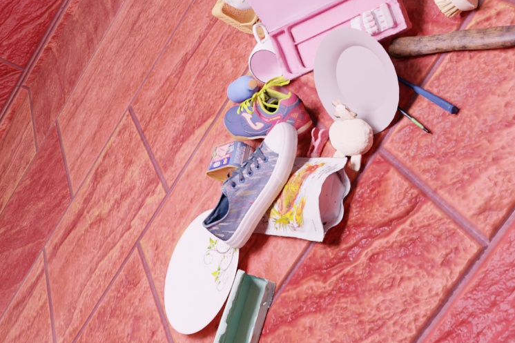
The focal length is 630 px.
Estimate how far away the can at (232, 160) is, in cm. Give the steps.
Opposite edges: (244, 141), (210, 177)
Physical size ≈ 9.6 cm
Size in pixels = √((244 − 210)² + (177 − 141)²) = 50 px
Depth = focal length × physical size / size in pixels = 630 × 9.6 / 50 = 121.0 cm
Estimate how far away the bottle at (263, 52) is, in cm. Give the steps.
Opposite edges: (252, 26), (271, 79)
Physical size ≈ 11.5 cm
Size in pixels = √((271 − 252)² + (79 − 26)²) = 56 px
Depth = focal length × physical size / size in pixels = 630 × 11.5 / 56 = 129.4 cm
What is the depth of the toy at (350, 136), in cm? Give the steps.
Opposite edges: (335, 101), (357, 171)
Physical size ≈ 11.3 cm
Size in pixels = √((357 − 335)² + (171 − 101)²) = 73 px
Depth = focal length × physical size / size in pixels = 630 × 11.3 / 73 = 97.5 cm
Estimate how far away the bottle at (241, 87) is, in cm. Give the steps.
Opposite edges: (228, 98), (257, 80)
Physical size ≈ 6.9 cm
Size in pixels = √((257 − 228)² + (98 − 80)²) = 34 px
Depth = focal length × physical size / size in pixels = 630 × 6.9 / 34 = 127.9 cm
